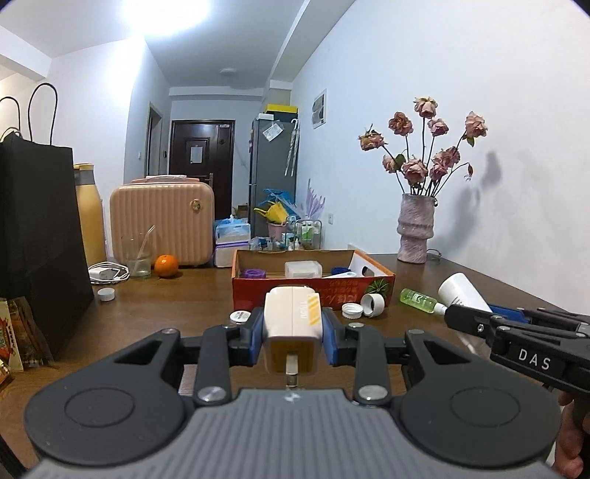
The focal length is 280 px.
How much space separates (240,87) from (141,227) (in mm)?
4502

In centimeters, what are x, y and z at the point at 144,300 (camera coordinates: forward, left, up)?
(51.5, 31.7, -11.6)

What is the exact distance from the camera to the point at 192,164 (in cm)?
462.5

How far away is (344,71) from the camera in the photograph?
1866 mm

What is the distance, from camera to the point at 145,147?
318.5 centimetres

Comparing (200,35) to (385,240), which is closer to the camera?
(385,240)

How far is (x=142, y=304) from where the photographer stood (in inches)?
19.41

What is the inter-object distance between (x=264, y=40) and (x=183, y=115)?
2.435 metres

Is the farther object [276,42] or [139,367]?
[276,42]

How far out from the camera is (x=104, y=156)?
90.72 inches

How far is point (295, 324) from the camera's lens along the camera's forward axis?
130 mm

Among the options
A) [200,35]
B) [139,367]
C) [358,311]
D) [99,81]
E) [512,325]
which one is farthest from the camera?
[200,35]

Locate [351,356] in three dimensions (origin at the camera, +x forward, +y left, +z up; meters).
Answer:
(0.098, -0.022, -0.042)

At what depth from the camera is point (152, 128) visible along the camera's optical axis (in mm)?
3570

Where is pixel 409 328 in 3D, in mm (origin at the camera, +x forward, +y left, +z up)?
(465, -213, -153)

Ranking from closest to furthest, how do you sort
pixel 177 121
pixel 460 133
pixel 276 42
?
1. pixel 460 133
2. pixel 276 42
3. pixel 177 121

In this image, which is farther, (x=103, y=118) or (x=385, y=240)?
(x=103, y=118)

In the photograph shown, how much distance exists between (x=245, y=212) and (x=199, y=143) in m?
1.639

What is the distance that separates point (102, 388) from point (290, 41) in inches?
127.47

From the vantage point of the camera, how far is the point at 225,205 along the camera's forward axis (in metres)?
4.944

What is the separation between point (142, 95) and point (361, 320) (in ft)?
11.600

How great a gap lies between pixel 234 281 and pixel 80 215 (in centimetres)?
53.4

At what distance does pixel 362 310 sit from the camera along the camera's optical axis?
509mm
